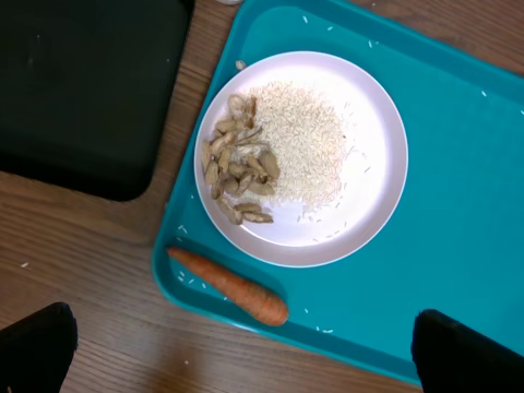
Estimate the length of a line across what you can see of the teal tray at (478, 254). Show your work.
Physical size: about 30.3 cm
Opposite edges: (341, 359), (447, 47)
Size in the image = sqrt((447 - 341)^2 + (359 - 47)^2) = 330 px
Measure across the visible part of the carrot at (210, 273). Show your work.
Physical size: about 12.6 cm
Opposite edges: (168, 248), (286, 319)
Size in the image = sqrt((286 - 168)^2 + (319 - 248)^2) = 138 px
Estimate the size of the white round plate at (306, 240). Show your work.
Physical size: about 18.7 cm
Opposite edges: (224, 235), (376, 83)
Size in the image = sqrt((376 - 224)^2 + (235 - 83)^2) = 215 px
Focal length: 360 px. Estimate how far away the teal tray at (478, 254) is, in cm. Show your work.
Distance = focal length * physical size / size in the image = 360 * 30.3 / 330 = 33.1 cm
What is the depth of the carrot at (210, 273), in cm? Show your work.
Distance = focal length * physical size / size in the image = 360 * 12.6 / 138 = 32.9 cm
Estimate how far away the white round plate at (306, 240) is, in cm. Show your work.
Distance = focal length * physical size / size in the image = 360 * 18.7 / 215 = 31.3 cm
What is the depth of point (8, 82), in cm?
30.5
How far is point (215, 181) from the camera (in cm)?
31.0
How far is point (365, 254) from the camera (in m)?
0.343
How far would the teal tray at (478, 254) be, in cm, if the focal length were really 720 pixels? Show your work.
Distance = focal length * physical size / size in the image = 720 * 30.3 / 330 = 66.1 cm
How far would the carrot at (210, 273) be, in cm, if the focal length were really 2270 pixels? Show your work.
Distance = focal length * physical size / size in the image = 2270 * 12.6 / 138 = 207.3 cm
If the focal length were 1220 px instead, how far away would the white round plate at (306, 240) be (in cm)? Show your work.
Distance = focal length * physical size / size in the image = 1220 * 18.7 / 215 = 106.1 cm
